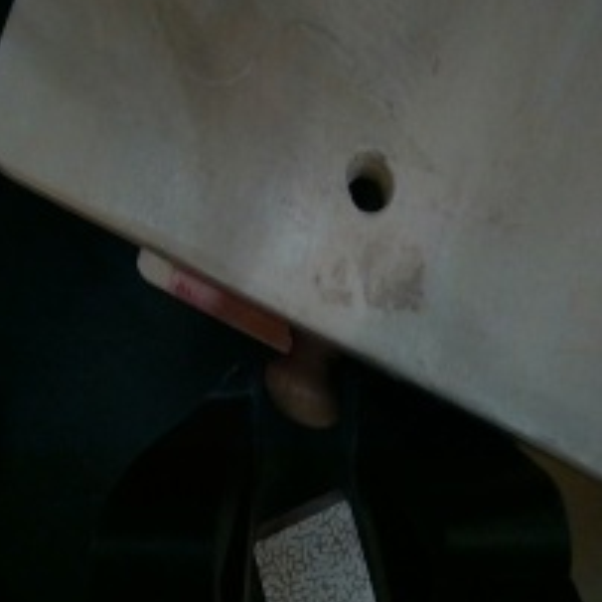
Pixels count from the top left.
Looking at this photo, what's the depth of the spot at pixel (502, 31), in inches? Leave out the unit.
3.7

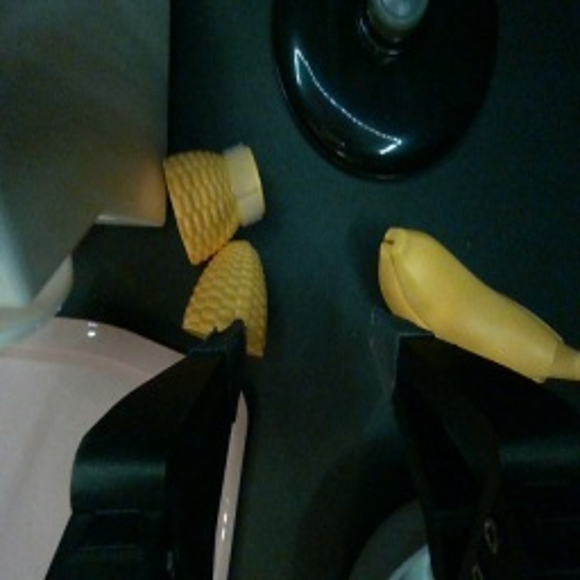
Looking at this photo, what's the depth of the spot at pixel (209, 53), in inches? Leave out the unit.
7.2

